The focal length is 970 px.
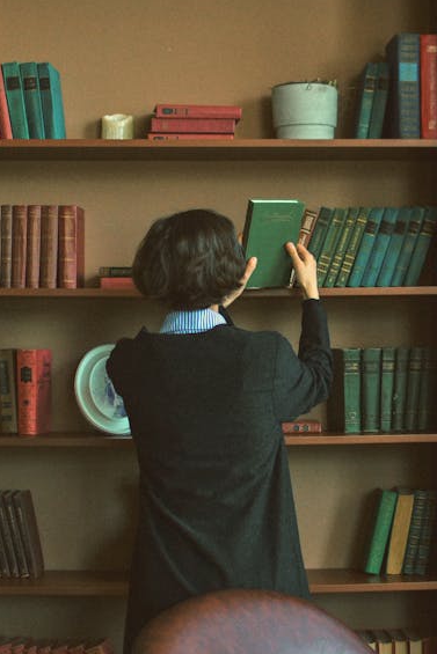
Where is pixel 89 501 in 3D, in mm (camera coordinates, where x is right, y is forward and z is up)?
(-399, 2996, -543)

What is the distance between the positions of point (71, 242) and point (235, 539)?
1160 mm

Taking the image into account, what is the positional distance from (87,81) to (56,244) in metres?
0.56

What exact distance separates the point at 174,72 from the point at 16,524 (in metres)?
1.45

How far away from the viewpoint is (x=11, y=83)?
2785 millimetres

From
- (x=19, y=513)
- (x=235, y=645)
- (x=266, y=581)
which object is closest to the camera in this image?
(x=235, y=645)

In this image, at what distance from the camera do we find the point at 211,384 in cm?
195

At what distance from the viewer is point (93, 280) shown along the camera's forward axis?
119 inches

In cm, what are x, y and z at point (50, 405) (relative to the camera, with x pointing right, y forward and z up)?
(-52, 297, -24)

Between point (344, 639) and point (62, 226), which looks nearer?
point (344, 639)

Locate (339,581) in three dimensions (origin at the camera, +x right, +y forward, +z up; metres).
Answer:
(0.35, 2.81, -0.74)

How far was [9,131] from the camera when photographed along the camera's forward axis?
110 inches

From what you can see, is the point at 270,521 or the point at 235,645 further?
the point at 270,521

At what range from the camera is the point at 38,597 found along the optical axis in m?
2.98

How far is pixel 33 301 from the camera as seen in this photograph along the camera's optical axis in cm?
300

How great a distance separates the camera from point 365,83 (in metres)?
2.83

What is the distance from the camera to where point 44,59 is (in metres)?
2.99

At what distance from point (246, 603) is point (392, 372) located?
3.93 ft

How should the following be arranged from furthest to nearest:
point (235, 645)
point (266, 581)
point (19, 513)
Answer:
point (19, 513) → point (266, 581) → point (235, 645)

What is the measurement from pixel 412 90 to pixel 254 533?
143 cm

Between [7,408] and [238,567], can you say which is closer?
[238,567]

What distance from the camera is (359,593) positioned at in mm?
3011

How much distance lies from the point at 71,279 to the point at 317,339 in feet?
2.86
